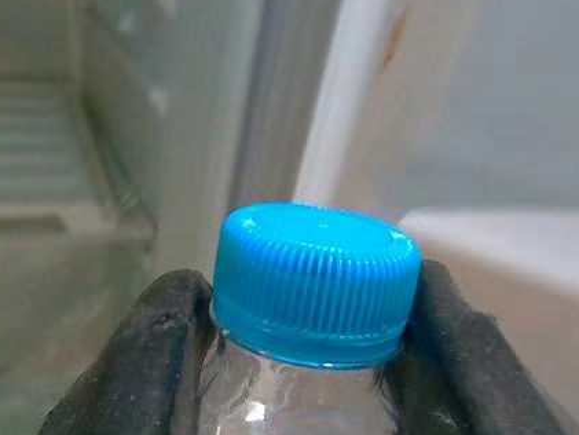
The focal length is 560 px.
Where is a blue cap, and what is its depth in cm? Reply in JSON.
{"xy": [317, 282], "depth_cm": 7.3}
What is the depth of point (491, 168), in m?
0.21
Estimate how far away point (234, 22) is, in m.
0.27
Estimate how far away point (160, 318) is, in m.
0.08
